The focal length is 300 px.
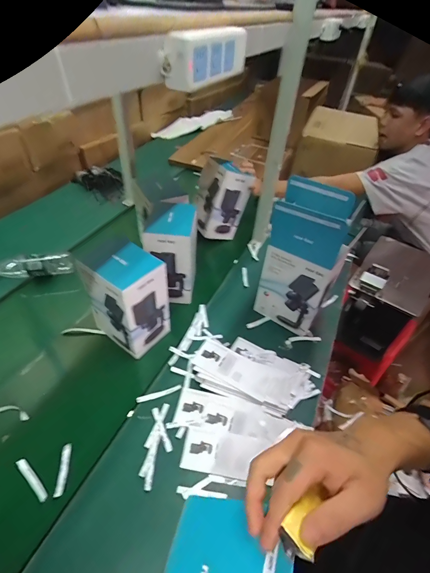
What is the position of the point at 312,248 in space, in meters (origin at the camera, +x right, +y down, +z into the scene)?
(0.203, -0.078, 0.618)

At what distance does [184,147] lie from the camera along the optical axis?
1721 millimetres

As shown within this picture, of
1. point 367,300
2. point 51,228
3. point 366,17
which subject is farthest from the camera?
point 366,17

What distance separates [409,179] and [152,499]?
1.22 metres

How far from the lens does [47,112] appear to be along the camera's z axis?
107.3cm

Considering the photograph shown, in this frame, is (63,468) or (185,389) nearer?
(63,468)

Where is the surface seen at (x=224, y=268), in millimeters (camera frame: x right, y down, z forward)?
(37, -69, 1105)

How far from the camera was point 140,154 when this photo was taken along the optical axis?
1709 millimetres

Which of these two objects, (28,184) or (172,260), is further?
(28,184)

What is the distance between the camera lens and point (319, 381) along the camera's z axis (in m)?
0.71

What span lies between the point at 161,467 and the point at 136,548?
0.12 meters

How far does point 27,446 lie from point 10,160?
99.0 centimetres

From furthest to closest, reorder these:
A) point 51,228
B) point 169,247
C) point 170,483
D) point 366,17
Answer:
1. point 366,17
2. point 51,228
3. point 169,247
4. point 170,483

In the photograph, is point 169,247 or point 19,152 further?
point 19,152

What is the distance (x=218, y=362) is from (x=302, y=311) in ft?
0.79

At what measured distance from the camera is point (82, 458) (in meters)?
0.65

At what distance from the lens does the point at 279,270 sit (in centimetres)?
70.0

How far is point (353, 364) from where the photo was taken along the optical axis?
143.5 centimetres

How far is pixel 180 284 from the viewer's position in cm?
79.5

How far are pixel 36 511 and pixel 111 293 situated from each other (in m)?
0.43

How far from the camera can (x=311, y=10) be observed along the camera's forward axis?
0.62m

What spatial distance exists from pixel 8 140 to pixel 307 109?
133.6 centimetres

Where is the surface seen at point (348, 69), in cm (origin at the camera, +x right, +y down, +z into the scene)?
(78.8, -128.5, 175.7)
